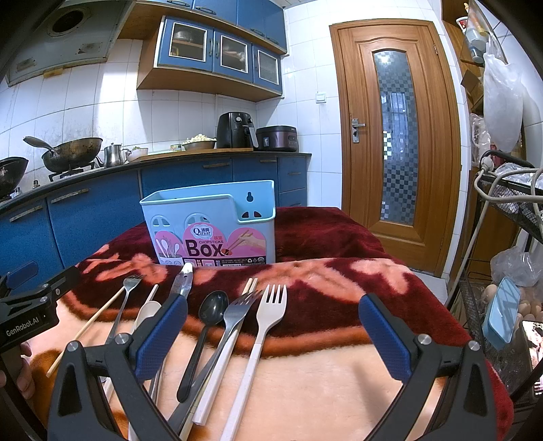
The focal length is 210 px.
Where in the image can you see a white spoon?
[148,312]

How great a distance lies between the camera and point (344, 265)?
0.825ft

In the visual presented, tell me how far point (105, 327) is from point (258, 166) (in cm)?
110.0

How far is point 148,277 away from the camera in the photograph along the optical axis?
24.3 centimetres

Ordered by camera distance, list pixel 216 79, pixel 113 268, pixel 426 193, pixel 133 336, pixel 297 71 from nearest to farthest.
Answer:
pixel 133 336
pixel 113 268
pixel 216 79
pixel 426 193
pixel 297 71

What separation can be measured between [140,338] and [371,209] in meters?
1.525

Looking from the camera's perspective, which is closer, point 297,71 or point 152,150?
point 152,150

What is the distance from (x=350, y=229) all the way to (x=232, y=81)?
1300 mm

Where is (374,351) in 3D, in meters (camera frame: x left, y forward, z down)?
(-0.079, 0.130, 0.090)

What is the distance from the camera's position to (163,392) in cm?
9.8

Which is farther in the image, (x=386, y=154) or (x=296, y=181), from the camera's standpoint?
(x=296, y=181)

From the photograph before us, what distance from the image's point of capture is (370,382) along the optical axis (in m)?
0.104

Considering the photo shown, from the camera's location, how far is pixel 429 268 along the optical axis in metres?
1.175

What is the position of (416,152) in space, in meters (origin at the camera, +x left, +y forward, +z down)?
(-0.948, 1.044, -0.545)

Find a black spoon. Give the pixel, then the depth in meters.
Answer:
[212, 312], 0.176 meters

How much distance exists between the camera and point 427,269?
119.1 cm

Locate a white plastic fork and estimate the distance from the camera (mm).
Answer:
(270, 312), 179 mm

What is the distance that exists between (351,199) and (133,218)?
136.2 cm

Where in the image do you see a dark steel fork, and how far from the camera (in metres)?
(238, 310), 0.173 metres

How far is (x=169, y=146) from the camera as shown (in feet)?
3.758

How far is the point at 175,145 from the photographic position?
1.129 metres
